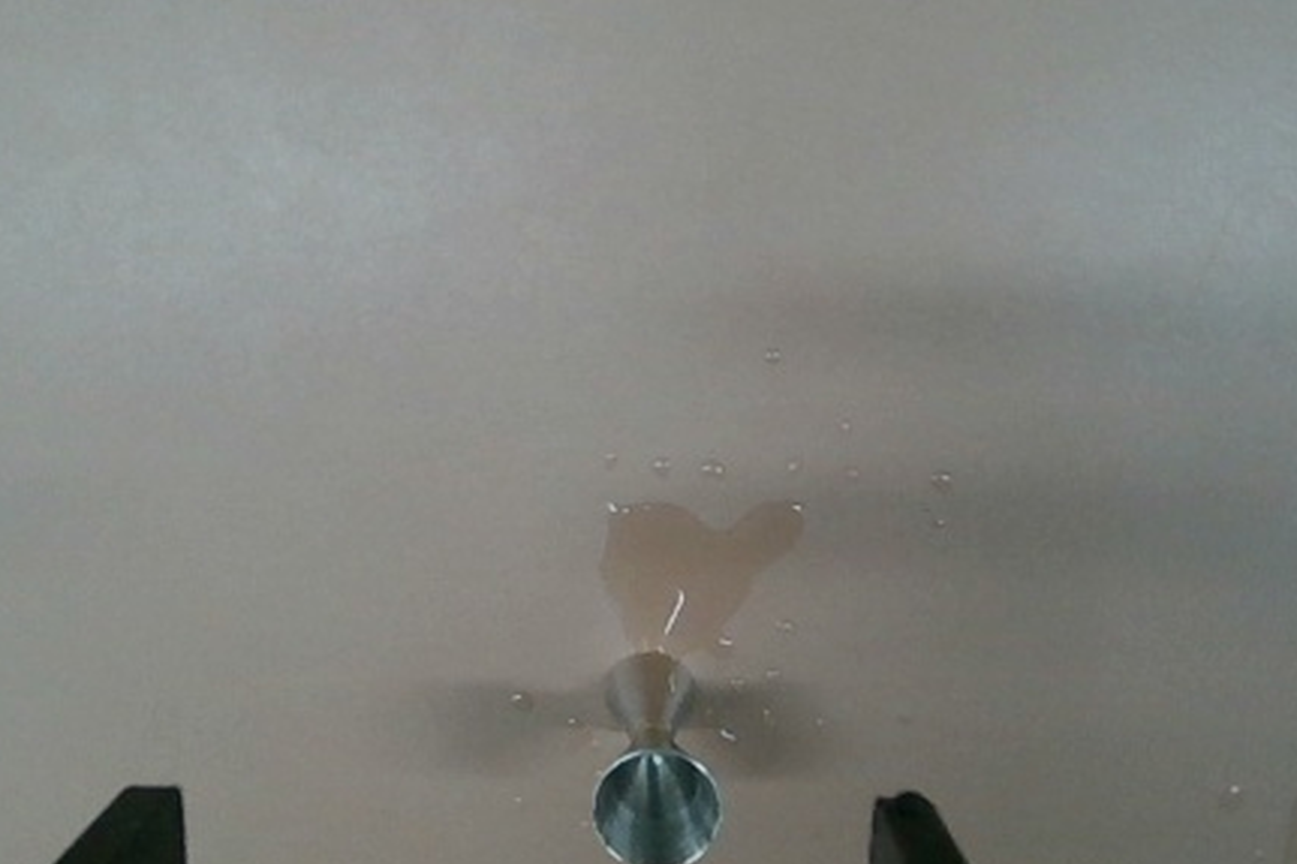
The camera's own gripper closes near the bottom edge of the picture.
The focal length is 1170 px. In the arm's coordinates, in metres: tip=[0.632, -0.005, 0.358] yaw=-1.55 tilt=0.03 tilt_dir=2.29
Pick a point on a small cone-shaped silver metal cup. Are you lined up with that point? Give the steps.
Small cone-shaped silver metal cup: pixel (657, 799)
Going straight down, the gripper lands at: (597, 465)
Error right in the picture: about 0.023 m
Error up in the picture: about -0.112 m
Picture right, in the arm's axes = (cos(yaw), sin(yaw)) = (cos(-1.55), sin(-1.55)) = (0.021, -1.000)
Picture up, in the arm's axes = (-sin(yaw), cos(yaw)) = (1.000, 0.021)
Move = error right * picture right + error up * picture up = 0.023 * (0.021, -1.000) + (-0.112) * (1.000, 0.021) = (-0.112, -0.025) m
Goal = tip + move = (0.632, -0.005) + (-0.112, -0.025) = (0.520, -0.030) m
Distance to move = sqrt((-0.112)^2 + (-0.025)^2) = 0.115 m
Lined up (within 0.02 m)? 0.115 >= 0.02, so no
